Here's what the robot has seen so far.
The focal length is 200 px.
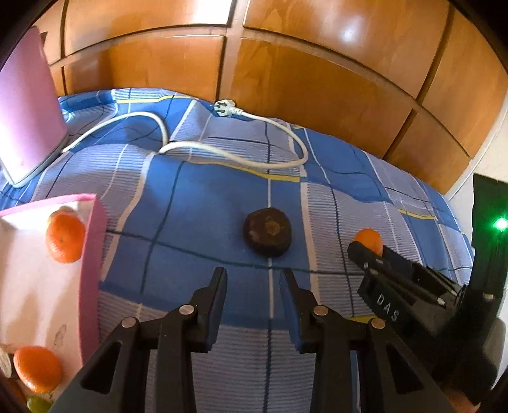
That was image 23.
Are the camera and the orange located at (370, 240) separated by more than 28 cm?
No.
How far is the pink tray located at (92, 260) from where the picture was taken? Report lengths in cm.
The depth is 10.4 cm.
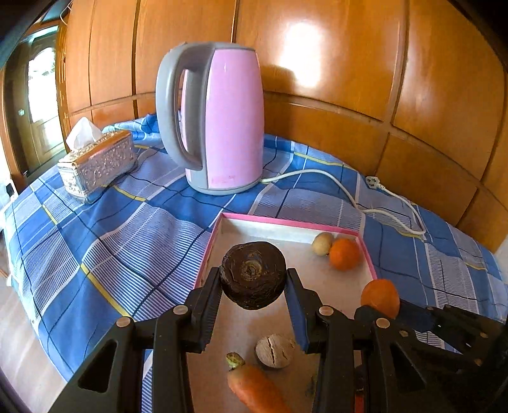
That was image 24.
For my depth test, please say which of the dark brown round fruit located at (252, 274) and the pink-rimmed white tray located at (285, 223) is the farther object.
I'd go with the pink-rimmed white tray.
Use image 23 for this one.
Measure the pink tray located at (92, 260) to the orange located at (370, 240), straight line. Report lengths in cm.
I'd say 23.6 cm.
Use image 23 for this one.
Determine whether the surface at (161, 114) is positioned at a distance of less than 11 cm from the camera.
No.
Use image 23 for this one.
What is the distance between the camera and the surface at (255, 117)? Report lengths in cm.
28.7 cm.
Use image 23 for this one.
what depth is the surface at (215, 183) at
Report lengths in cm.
I'd estimate 18.6 cm.
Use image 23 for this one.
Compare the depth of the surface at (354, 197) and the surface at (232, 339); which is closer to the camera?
Going with the surface at (232, 339).
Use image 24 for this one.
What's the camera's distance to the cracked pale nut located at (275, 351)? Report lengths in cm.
The depth is 12.7 cm.
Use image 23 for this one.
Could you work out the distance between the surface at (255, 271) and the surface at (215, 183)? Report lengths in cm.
Estimated: 9.2 cm.
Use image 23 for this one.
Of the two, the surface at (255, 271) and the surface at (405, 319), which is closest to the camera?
The closer one is the surface at (405, 319).
